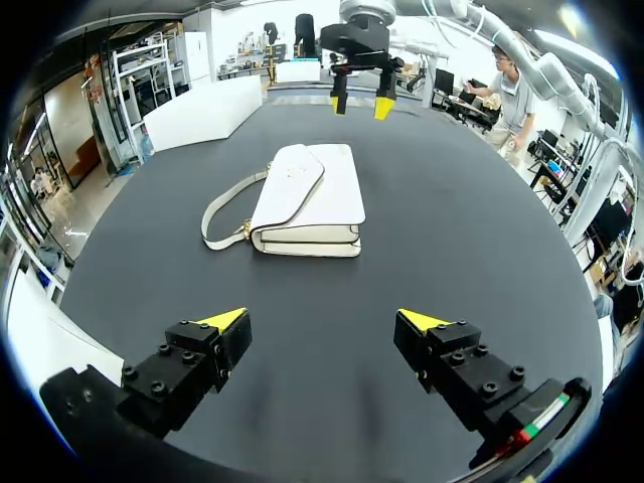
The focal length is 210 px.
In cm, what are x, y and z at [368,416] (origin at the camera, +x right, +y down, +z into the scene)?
(4.6, 17.3, 15.2)

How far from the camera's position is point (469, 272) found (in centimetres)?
26.1

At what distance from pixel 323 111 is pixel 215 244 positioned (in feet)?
2.212

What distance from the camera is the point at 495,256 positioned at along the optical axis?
0.279 metres

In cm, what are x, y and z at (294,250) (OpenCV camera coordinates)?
(-3.4, 1.2, 26.3)

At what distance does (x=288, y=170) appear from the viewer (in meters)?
0.309

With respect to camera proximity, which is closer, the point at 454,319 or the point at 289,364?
the point at 289,364

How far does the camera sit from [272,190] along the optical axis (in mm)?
278

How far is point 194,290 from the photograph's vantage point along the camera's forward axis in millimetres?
236

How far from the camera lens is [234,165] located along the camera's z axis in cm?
43.1

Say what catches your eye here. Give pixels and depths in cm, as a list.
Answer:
- bag [311,198]: 26.6 cm

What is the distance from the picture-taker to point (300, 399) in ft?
0.539

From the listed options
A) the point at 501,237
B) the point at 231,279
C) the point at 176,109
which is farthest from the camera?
the point at 176,109

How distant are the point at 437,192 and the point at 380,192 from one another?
12.9cm

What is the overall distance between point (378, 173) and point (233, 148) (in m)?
0.372

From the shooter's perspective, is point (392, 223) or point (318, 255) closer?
point (318, 255)

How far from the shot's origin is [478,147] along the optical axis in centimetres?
60.6

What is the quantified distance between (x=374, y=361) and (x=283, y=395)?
100 millimetres
